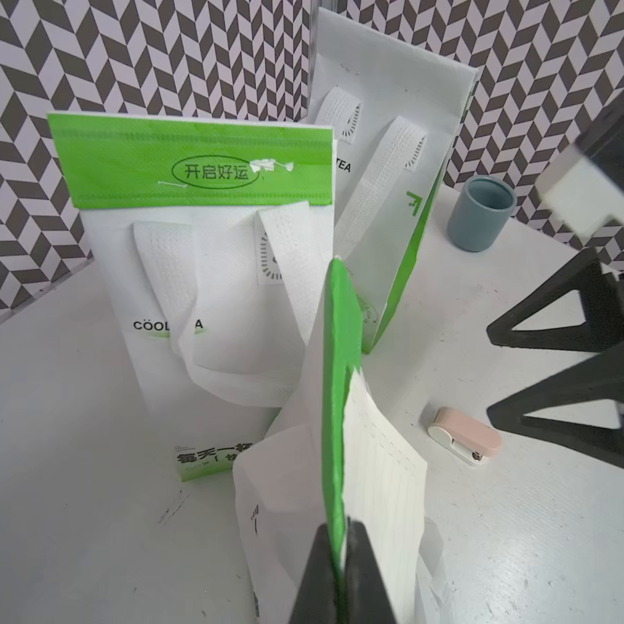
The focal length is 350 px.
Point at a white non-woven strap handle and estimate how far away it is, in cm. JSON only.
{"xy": [399, 150], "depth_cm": 25.7}
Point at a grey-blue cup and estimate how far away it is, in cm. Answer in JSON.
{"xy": [485, 204], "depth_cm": 49.4}
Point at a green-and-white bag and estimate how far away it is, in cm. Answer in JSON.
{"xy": [201, 200], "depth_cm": 15.8}
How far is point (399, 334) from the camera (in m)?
0.427
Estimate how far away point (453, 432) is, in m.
0.351
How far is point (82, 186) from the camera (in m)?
0.140
